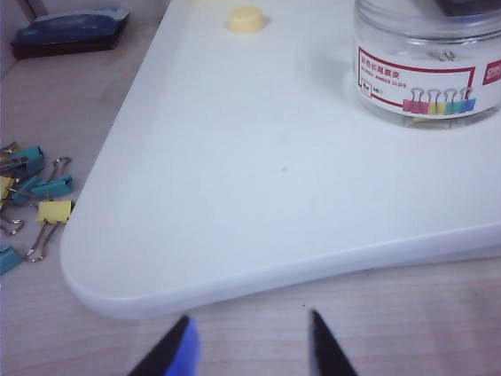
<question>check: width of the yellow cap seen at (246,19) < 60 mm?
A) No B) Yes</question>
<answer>B</answer>
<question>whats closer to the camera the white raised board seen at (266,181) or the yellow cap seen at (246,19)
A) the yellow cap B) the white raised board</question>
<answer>B</answer>
